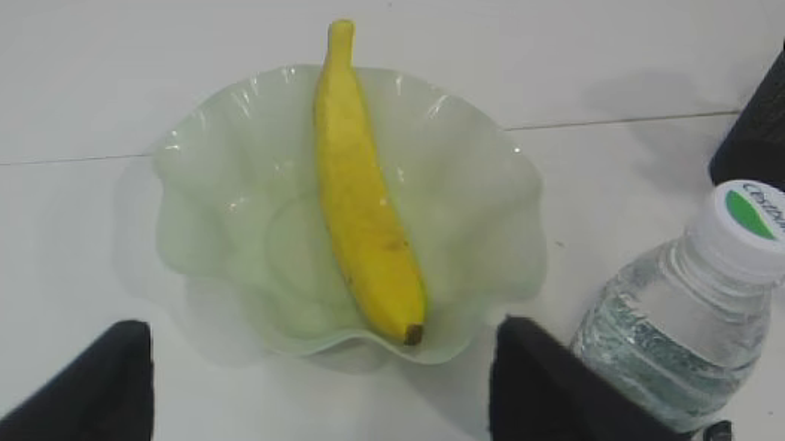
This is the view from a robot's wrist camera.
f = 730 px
Operator: In the left-right direction, how far is the bottle from the fingers? Roughly is fine.
Robot: 13 centimetres right
Operator: What is the depth gap between the gripper fingertips and the bottle, along the approach direction only? Roughly is fine.
Robot: 12 centimetres
